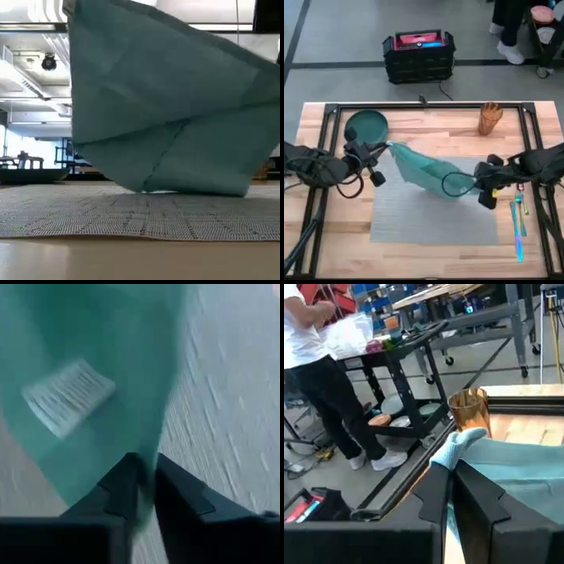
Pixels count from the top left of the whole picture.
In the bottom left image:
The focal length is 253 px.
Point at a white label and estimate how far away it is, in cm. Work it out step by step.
Location: (68, 395)
Endpoints: (39, 418), (92, 367)
Size in the image = sqrt((92 - 39)^2 + (418 - 367)^2) = 74 px
True size: about 6.9 cm
Depth = focal length * true size / size in the image = 253 * 6.9 / 74 = 23.6 cm
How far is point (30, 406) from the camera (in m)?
0.239
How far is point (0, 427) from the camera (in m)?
0.245
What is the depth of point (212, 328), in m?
0.240
